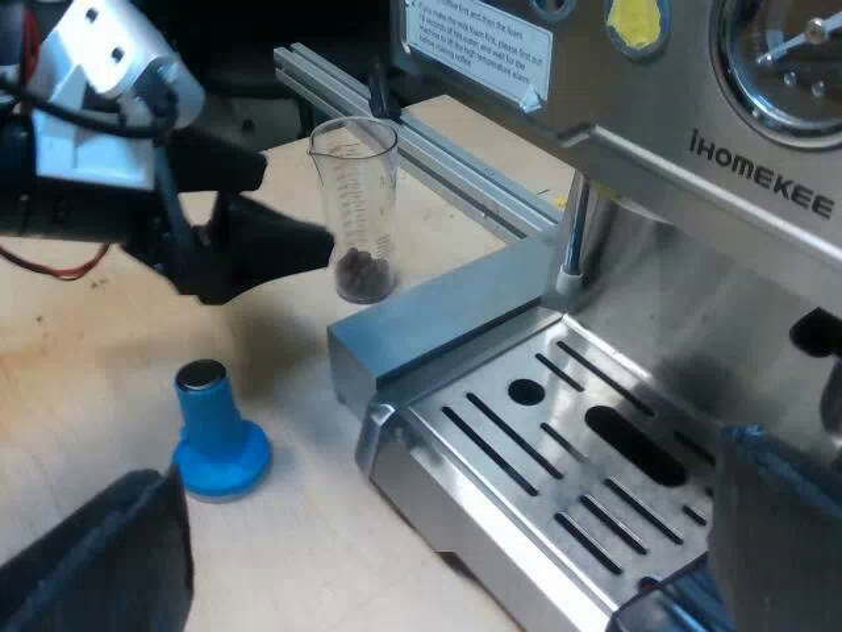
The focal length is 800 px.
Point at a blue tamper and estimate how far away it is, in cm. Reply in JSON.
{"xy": [216, 433], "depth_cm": 40.4}
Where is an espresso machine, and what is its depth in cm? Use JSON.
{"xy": [737, 173], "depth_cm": 18.9}
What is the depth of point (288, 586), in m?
0.39
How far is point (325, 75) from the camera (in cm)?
74.3
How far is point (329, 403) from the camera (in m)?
0.47
